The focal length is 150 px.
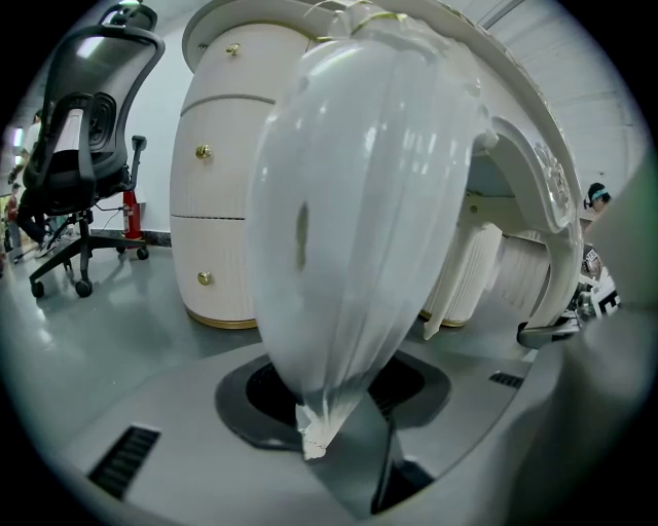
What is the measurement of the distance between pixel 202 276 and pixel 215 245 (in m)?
0.07

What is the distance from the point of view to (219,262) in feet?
0.81

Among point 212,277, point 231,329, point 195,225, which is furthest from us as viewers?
point 231,329

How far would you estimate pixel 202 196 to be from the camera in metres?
0.20

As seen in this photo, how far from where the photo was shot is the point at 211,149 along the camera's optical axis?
17.2 cm

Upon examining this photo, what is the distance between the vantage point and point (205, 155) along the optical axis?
17.1 cm

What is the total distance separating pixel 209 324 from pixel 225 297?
10.8cm

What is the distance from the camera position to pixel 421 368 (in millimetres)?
61

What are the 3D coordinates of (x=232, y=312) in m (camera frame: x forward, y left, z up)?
(0.296, 0.209, -0.112)

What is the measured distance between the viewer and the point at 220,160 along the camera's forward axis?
0.18 meters

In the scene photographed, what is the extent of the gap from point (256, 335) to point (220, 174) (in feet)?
1.08

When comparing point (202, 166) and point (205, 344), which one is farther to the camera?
point (205, 344)

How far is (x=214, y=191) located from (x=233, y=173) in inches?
1.68

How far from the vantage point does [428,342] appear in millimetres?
331

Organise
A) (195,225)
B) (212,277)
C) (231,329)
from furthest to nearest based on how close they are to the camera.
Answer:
1. (231,329)
2. (212,277)
3. (195,225)

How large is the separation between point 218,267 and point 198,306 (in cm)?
13.1

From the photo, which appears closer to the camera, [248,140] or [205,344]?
[248,140]

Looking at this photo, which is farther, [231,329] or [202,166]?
[231,329]

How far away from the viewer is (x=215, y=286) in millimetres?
262

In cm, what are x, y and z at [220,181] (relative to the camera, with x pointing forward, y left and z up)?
(19.7, 17.0, 12.5)

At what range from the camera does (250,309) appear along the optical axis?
309 mm

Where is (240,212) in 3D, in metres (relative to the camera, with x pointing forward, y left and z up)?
(0.228, 0.146, 0.081)
